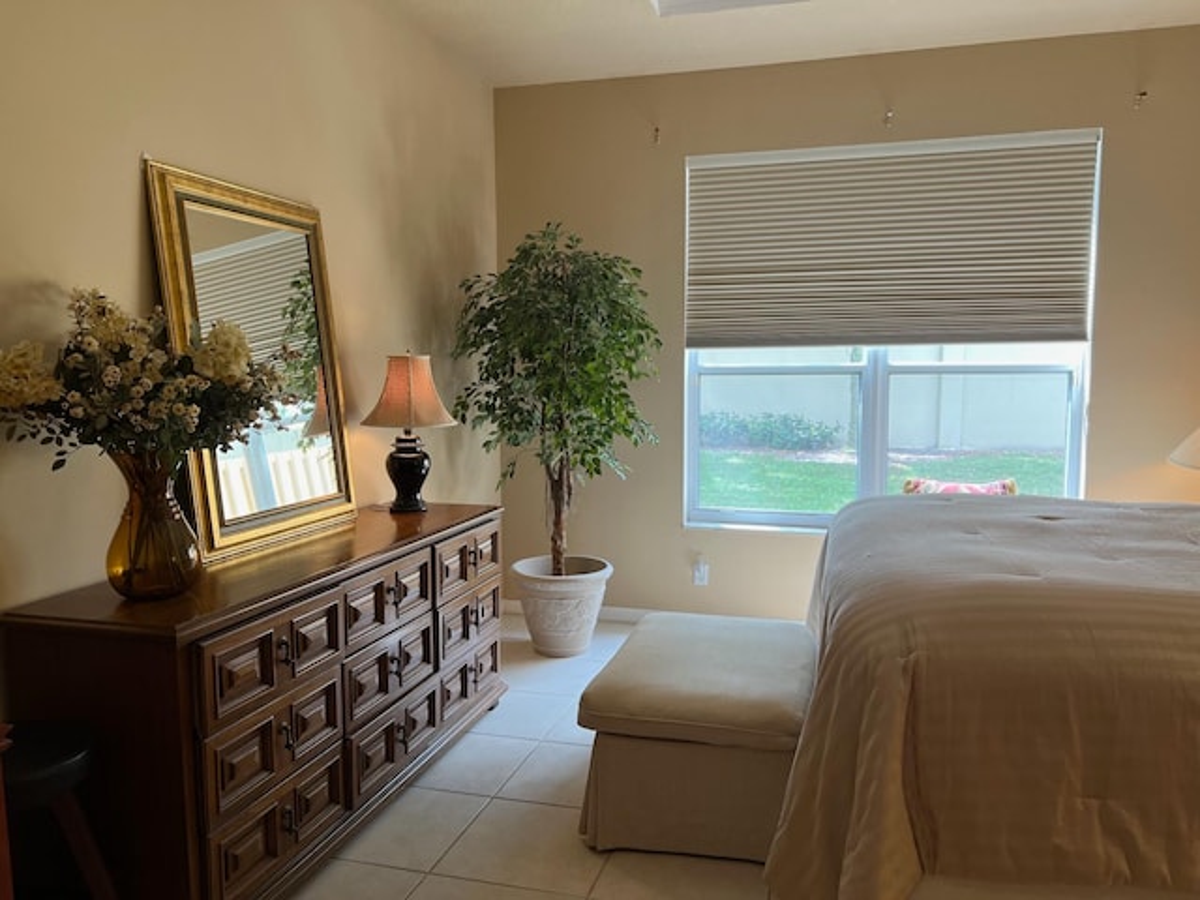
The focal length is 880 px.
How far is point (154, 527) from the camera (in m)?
1.94
